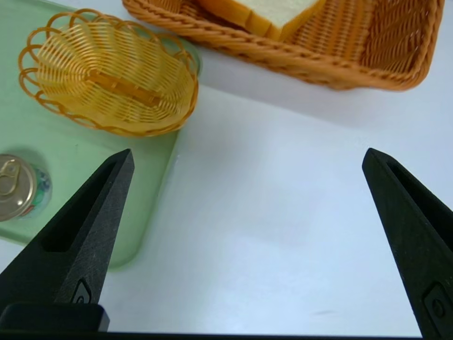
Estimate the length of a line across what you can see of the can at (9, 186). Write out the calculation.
Actual span ≈ 6.3 cm
Edges: (9, 154), (9, 219)
Apparent span = 219 - 154 = 65 px
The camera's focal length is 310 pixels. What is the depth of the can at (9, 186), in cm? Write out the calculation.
Depth = focal length × actual span / apparent span = 310 × 6.3 / 65 = 30.0 cm
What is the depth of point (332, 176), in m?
0.341
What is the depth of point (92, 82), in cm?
33.7
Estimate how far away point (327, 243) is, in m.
0.328
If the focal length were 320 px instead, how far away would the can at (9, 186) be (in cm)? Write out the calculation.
Depth = focal length × actual span / apparent span = 320 × 6.3 / 65 = 31.0 cm
